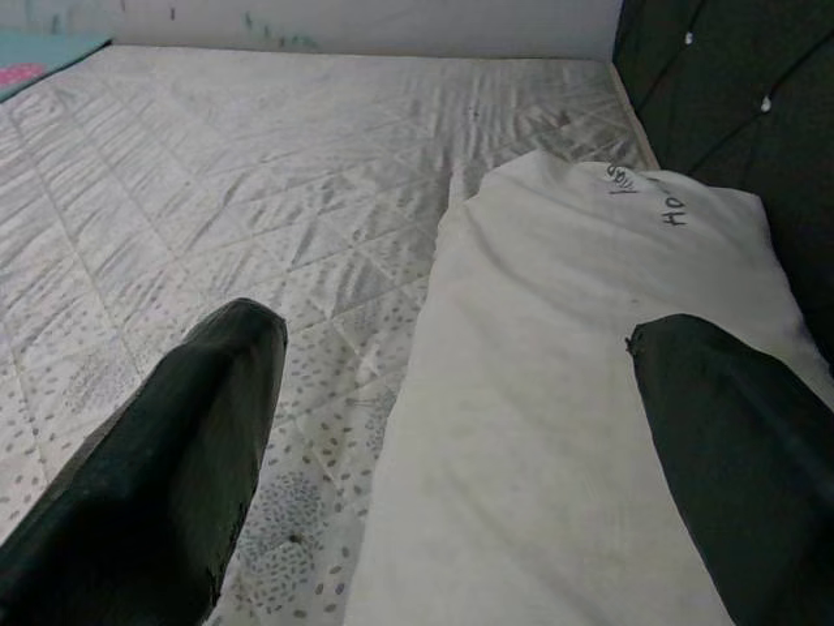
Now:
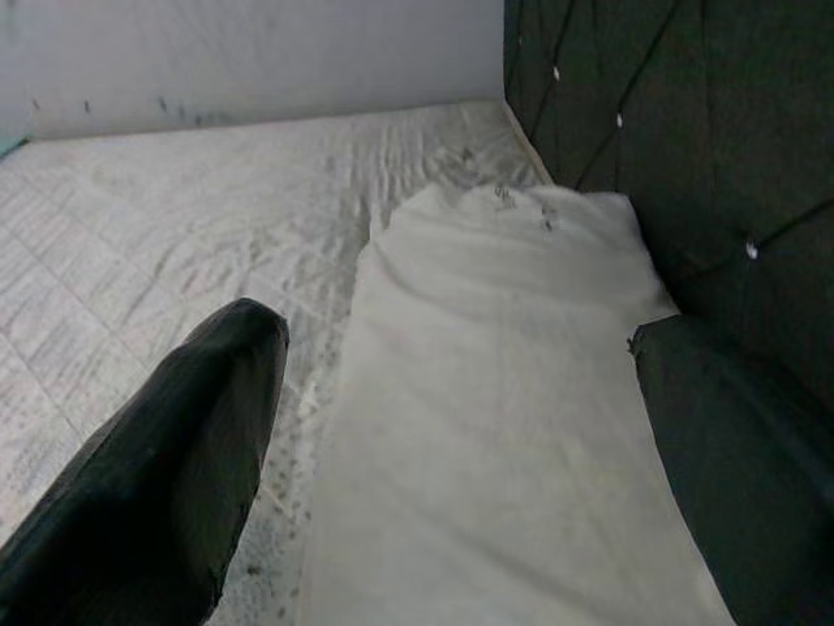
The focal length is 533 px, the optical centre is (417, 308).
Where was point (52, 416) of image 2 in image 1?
[111, 337]
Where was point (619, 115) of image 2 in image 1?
[768, 99]
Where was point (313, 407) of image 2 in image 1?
[373, 373]
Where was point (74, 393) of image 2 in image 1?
[134, 315]
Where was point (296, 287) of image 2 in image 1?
[367, 239]
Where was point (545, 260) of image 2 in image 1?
[668, 262]
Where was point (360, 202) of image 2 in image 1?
[442, 156]
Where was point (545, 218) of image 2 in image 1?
[669, 211]
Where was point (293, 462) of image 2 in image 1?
[347, 429]
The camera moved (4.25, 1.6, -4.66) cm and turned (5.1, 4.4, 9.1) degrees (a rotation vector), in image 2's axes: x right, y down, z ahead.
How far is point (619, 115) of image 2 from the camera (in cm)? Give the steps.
Same point in image 1: (768, 99)
Lens distortion: small
Corrected for the turn = (768, 99) rotated by (-5.1, -4.4, -9.1) degrees = (672, 114)
Parallax in x = 672 - 619 = 53 px
Pixels from centre = 672 - 417 = 255 px
Depth = (focal length · move right - pixels from centre · move ahead) / parallax = (533 · 4.25 - 255 · (-4.66)) / 53 = (2265.25 - (-1188.3)) / 53 = 3453.55 / 53 = 65.2 cm
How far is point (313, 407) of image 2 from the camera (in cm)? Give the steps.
Same point in image 1: (373, 373)
Lens distortion: small
Corrected for the turn = (373, 373) rotated by (-5.1, -4.4, -9.1) degrees = (346, 432)
Parallax in x = 346 - 313 = 33 px
Pixels from centre = 346 - 417 = -71 px
Depth = (focal length · move right - pixels from centre · move ahead) / parallax = (533 · 4.25 - (-71) · (-4.66)) / 33 = (2265.25 - 330.86) / 33 = 1934.39 / 33 = 58.6 cm
